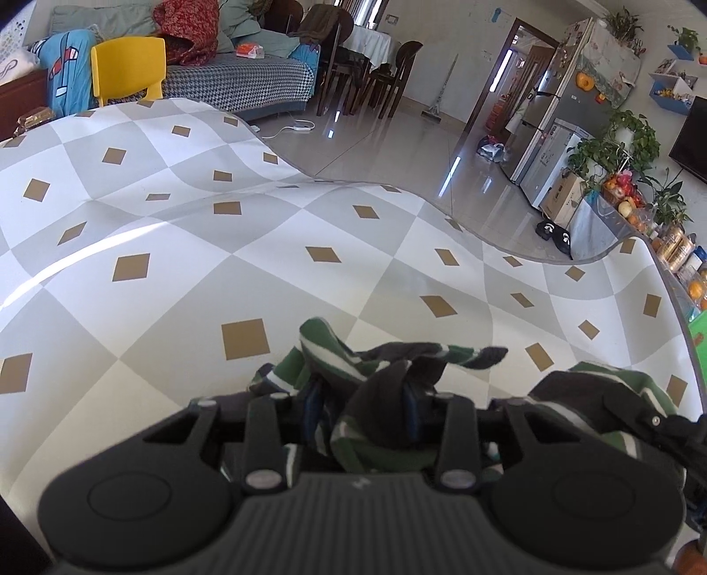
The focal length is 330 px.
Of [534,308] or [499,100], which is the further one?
[499,100]

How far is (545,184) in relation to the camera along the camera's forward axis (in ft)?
6.68

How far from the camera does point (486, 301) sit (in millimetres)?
528

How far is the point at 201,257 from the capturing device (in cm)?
36.1

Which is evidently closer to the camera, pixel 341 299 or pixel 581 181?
pixel 341 299

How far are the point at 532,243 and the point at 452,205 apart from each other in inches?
20.50

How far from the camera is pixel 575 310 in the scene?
0.62 m

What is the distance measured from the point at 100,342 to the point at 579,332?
0.76 metres

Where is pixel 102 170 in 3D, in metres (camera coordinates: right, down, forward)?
(-0.497, -0.257, 0.448)

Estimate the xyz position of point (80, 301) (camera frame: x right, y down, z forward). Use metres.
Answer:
(-0.299, -0.003, 0.256)

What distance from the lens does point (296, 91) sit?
5.635 feet

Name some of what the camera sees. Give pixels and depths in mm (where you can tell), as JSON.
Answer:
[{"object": "fridge", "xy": [549, 119], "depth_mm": 2121}, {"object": "checked tablecloth", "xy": [309, 221], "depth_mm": 513}, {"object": "checked sofa", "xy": [247, 84], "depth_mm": 1211}, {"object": "yellow chair", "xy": [128, 66]}]

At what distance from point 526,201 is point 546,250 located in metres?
0.83

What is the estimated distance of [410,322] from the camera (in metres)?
0.40

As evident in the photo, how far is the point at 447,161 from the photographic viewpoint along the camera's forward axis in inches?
91.64

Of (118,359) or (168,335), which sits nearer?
(118,359)

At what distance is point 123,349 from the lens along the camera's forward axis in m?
0.25

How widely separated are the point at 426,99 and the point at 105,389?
494.1cm
